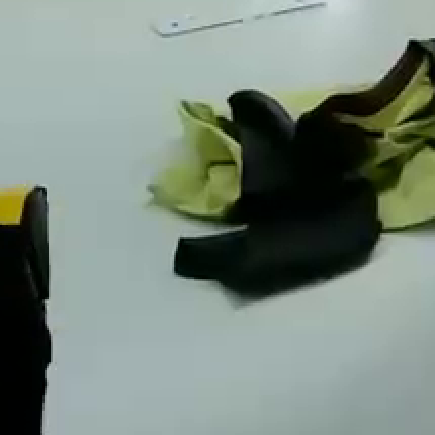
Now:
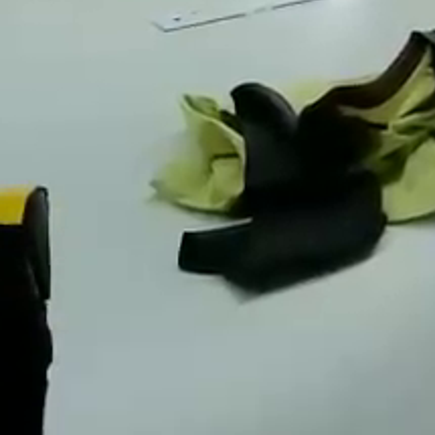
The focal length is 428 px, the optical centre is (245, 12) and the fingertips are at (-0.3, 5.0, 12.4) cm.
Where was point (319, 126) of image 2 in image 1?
[316, 133]
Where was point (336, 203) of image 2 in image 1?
[333, 210]
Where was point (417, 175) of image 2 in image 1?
[413, 182]
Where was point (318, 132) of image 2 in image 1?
[315, 139]
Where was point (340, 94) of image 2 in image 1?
[337, 101]
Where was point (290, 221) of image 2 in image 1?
[286, 228]
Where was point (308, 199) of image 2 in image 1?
[304, 206]
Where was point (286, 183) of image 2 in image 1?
[282, 189]
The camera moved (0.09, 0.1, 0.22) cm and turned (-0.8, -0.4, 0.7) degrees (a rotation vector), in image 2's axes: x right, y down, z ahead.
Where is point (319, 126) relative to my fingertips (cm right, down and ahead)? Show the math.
Match in image 1: (316, 133)
Lens distortion: small
Corrected for the turn = (316, 133) rotated by (0.8, 0.4, -0.7) degrees = (320, 126)
Parallax in x = 320 - 319 = 1 px, too small to triangulate
Depth ≈ 26.5 cm
Right of the camera ≈ 4.7 cm
Down from the camera ≈ 7.3 cm
Offset = (right, down, depth) - fingertips = (4.7, 7.3, 26.5) - (-0.3, 5.0, 12.4) = (5.0, 2.3, 14.1) cm
Would the fingertips close on that exact spot? no
